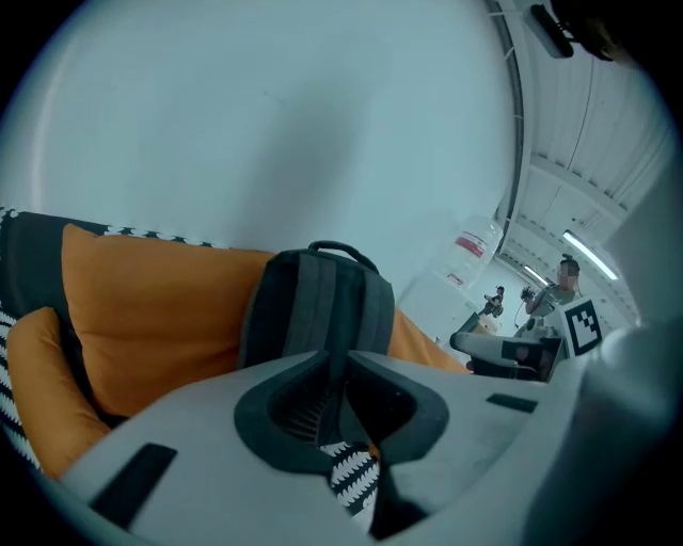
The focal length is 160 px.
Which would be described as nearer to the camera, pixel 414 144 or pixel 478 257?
pixel 414 144

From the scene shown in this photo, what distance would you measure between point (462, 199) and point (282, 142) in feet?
3.78

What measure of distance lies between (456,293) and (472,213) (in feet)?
2.63

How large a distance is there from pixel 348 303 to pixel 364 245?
425 mm

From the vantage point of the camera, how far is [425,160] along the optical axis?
21.42 inches

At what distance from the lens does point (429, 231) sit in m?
0.87

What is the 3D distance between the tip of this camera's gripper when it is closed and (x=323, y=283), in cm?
14.1

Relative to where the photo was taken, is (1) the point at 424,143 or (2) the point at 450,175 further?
(2) the point at 450,175

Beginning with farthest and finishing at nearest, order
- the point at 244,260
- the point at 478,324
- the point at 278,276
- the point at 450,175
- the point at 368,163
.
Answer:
the point at 478,324 > the point at 450,175 > the point at 368,163 > the point at 244,260 > the point at 278,276

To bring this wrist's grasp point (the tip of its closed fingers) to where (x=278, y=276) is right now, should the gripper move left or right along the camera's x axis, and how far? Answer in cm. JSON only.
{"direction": "left", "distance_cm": 10.2}

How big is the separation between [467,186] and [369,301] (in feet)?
3.83

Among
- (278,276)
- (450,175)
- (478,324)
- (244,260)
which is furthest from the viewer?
(478,324)

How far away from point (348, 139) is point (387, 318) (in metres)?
0.46

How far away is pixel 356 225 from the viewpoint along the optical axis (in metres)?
0.56

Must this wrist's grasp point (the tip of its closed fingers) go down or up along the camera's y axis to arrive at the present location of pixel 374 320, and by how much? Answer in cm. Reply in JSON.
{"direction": "down", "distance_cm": 3.0}

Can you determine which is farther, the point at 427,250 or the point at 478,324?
the point at 478,324

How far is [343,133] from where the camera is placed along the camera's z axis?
35.2cm

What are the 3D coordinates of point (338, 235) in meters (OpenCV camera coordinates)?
(-0.007, -0.129, 0.548)

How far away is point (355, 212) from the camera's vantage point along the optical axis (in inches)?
20.89

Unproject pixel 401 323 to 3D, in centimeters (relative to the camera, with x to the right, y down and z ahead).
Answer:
(20.0, 16.9, 49.9)

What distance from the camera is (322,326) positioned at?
0.23 meters

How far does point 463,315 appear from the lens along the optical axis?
164.3 cm

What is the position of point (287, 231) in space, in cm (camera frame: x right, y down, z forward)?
(-15.3, -11.7, 44.3)

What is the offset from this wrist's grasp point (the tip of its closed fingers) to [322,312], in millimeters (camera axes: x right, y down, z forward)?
(-35, 6, 122)

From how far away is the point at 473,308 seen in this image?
158.2cm

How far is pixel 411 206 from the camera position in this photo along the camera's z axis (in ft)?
2.17

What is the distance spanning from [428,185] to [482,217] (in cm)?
51.5
